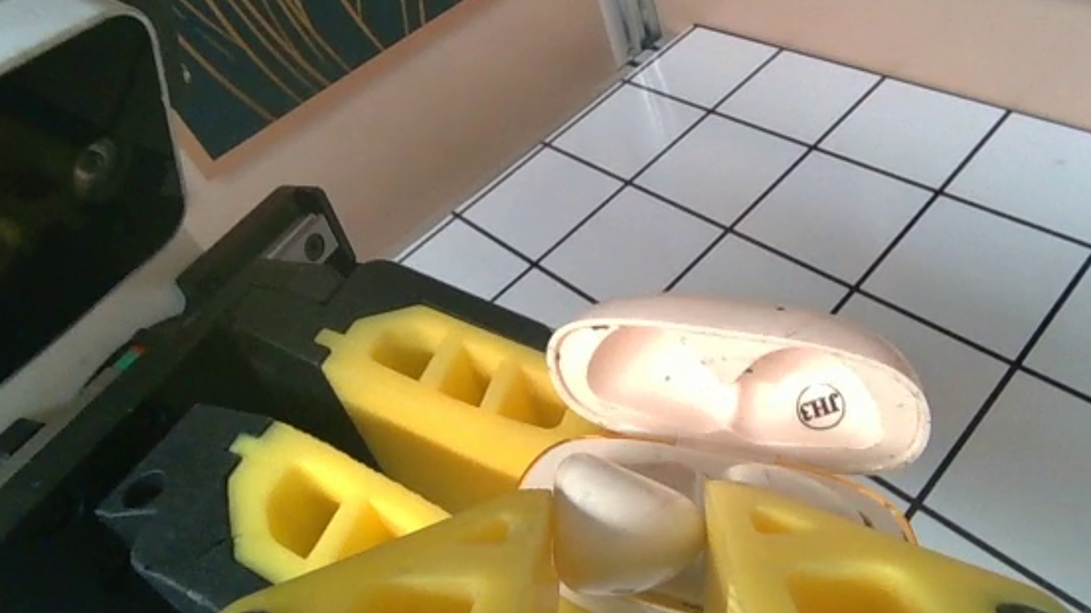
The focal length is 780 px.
After exchanging the two side halves of this picture, would the left half contain the lid? -> Yes.
If the image is split into two equal columns numbered 0 and 1 from the right, which holds the lid, column 0 or column 1? -> Column 0.
